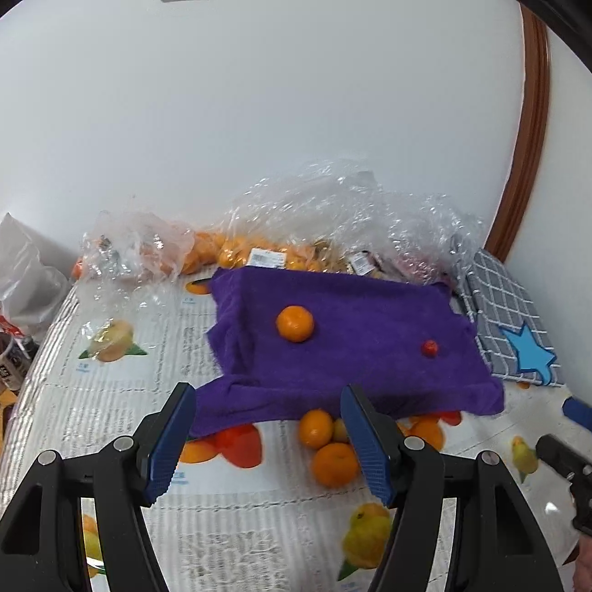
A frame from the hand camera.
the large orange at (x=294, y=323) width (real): 0.044 meters
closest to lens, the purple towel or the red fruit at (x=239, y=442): The red fruit
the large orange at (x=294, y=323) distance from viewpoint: 0.314 meters
